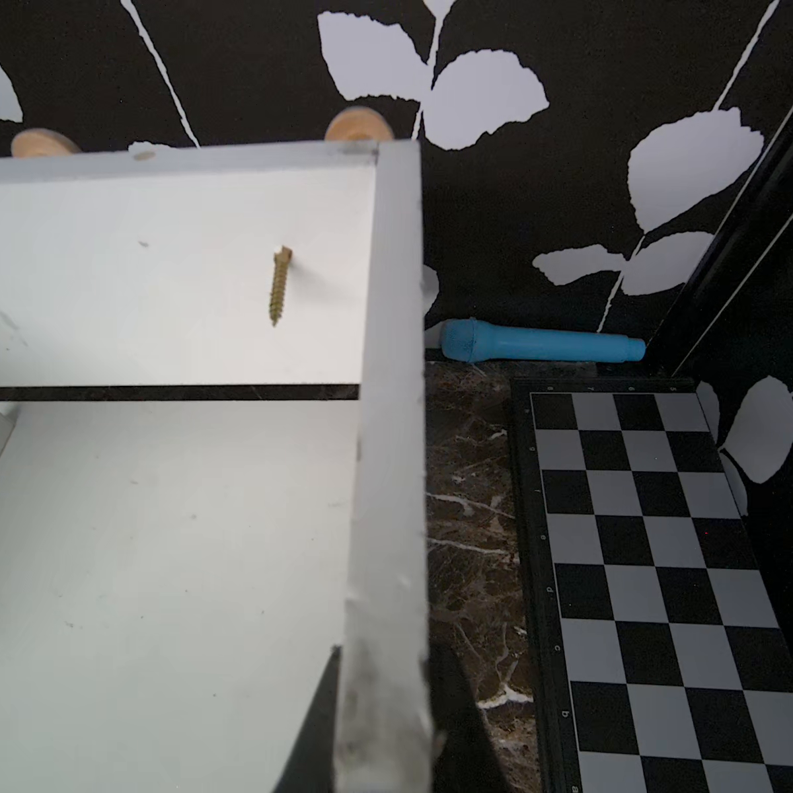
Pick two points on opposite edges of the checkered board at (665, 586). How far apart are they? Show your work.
Real size ≈ 18.3 cm
Edges: (526, 600), (761, 578)
Size in pixels = √((761 − 526)² + (600 − 578)²) = 236 px
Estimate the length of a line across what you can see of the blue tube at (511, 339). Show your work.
Real size ≈ 22.7 cm
Edges: (441, 340), (640, 339)
Size in pixels = √((640 − 441)² + (340 − 339)²) = 199 px
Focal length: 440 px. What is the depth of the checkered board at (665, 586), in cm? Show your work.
Distance from the camera = focal length × real size ÷ size in pixels = 440 × 18.3 ÷ 236 = 34.1 cm
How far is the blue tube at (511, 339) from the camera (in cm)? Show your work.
Distance from the camera = focal length × real size ÷ size in pixels = 440 × 22.7 ÷ 199 = 50.2 cm
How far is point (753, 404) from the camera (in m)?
0.398
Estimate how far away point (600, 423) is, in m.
0.425
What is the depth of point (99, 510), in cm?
19.0
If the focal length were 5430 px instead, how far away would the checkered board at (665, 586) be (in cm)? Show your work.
Distance from the camera = focal length × real size ÷ size in pixels = 5430 × 18.3 ÷ 236 = 421.1 cm
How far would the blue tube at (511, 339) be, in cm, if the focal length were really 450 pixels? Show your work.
Distance from the camera = focal length × real size ÷ size in pixels = 450 × 22.7 ÷ 199 = 51.3 cm
